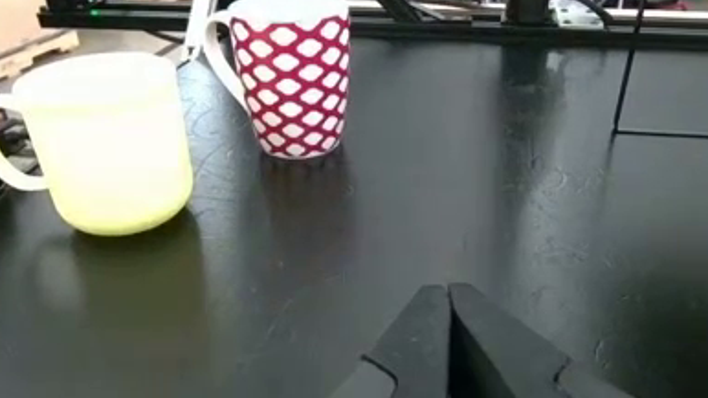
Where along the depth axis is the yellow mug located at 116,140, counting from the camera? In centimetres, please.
33.1
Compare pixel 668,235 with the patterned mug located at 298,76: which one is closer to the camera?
pixel 668,235
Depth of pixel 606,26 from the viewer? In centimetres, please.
68.0
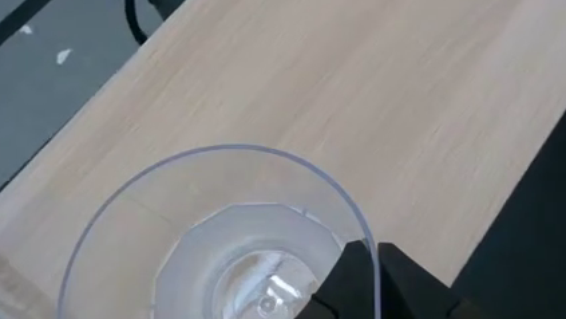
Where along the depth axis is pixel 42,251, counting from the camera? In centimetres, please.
21.3
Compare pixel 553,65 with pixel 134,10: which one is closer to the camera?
pixel 553,65
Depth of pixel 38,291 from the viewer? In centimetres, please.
20.7
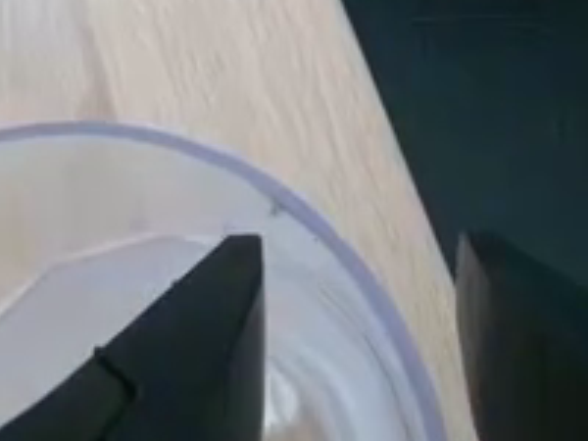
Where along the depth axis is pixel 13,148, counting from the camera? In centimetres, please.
18.4
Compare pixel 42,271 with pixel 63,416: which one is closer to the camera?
pixel 63,416
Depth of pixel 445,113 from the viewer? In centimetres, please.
32.2
